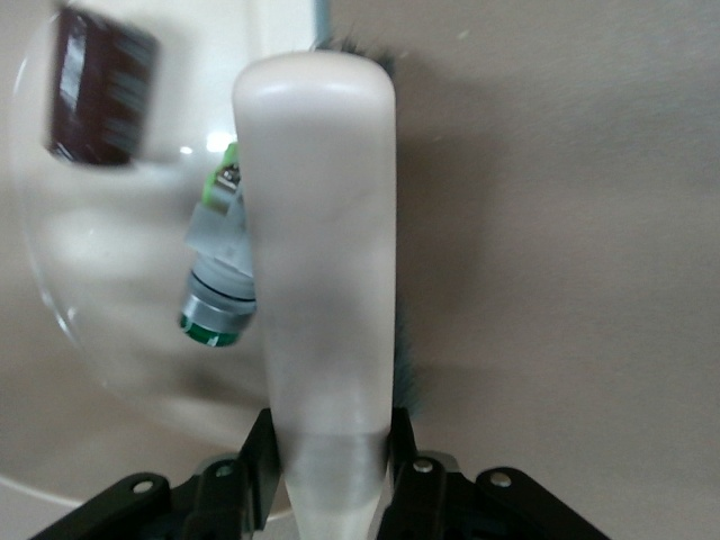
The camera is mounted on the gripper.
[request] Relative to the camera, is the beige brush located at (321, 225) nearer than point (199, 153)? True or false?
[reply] true
